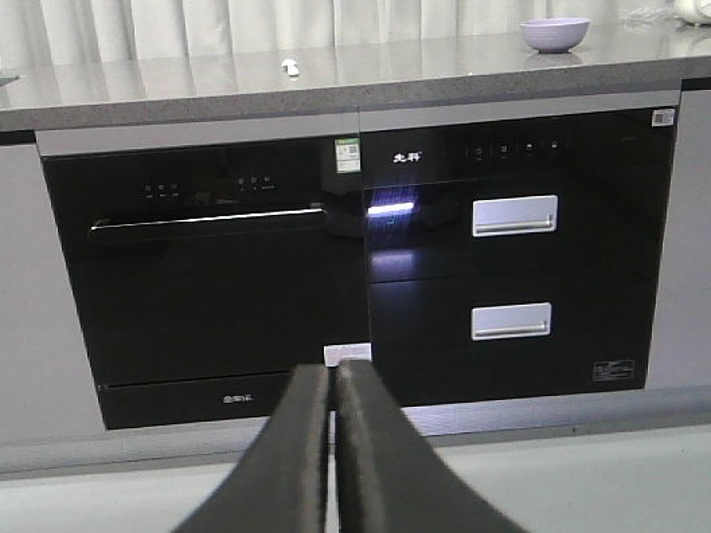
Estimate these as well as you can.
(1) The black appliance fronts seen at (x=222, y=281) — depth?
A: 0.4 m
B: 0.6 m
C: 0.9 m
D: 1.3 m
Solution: D
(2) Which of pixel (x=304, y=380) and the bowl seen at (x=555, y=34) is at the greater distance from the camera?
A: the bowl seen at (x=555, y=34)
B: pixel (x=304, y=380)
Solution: A
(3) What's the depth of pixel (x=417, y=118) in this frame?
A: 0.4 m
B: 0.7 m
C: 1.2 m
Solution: C
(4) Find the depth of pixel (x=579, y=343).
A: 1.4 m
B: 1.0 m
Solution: A
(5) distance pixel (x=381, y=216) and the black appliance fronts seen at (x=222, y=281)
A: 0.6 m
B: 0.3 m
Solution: B
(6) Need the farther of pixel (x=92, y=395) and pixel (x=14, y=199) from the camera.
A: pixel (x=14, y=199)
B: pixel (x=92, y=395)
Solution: B
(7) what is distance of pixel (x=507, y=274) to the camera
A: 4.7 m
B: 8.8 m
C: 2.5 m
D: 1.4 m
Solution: D
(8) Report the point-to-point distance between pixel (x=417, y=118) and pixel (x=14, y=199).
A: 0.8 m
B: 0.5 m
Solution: A
